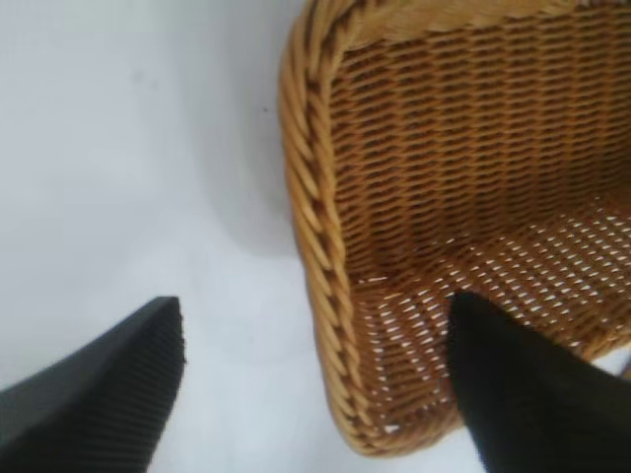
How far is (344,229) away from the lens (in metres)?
0.270

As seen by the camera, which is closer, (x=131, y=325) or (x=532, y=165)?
(x=131, y=325)

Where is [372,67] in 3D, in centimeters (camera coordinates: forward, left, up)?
(24.0, -2.4, 7.3)

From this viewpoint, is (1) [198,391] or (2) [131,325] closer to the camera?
(2) [131,325]

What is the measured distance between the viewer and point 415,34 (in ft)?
0.792

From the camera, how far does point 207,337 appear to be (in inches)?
10.46

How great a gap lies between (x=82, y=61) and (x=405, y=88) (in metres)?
0.144

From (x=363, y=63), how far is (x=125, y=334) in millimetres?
180

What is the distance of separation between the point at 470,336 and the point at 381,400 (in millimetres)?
132

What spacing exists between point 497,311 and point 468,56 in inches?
7.39

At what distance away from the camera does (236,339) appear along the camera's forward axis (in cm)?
27.3

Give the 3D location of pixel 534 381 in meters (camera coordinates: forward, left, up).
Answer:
(0.082, -0.034, -0.025)

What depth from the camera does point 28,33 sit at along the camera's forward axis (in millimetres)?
191

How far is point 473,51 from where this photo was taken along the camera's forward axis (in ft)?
0.852

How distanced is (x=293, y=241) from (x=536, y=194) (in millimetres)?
156

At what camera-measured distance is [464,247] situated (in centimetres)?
30.6

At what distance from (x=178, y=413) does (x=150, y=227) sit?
0.112 metres

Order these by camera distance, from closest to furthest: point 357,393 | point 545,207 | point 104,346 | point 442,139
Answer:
1. point 104,346
2. point 357,393
3. point 442,139
4. point 545,207

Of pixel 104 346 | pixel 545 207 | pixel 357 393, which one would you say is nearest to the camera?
pixel 104 346

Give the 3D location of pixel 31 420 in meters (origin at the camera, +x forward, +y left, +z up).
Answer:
(0.067, 0.038, -0.026)

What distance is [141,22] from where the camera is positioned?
20.4 centimetres

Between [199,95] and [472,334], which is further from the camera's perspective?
[199,95]

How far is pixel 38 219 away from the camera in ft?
0.701
